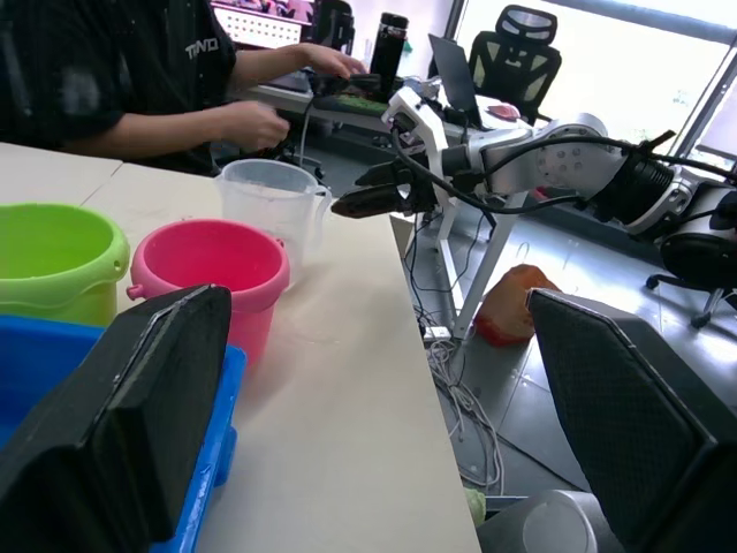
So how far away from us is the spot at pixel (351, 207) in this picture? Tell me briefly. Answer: Roughly 47.7 centimeters.
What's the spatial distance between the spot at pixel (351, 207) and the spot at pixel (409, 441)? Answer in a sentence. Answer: They're about 24.4 centimeters apart.
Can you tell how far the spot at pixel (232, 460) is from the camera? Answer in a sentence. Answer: It's 28.3 centimeters away.
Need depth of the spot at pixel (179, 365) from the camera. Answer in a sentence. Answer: It's 7.0 centimeters away.
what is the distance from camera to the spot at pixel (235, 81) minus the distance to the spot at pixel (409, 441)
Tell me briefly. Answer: Around 66.4 centimeters deeper.
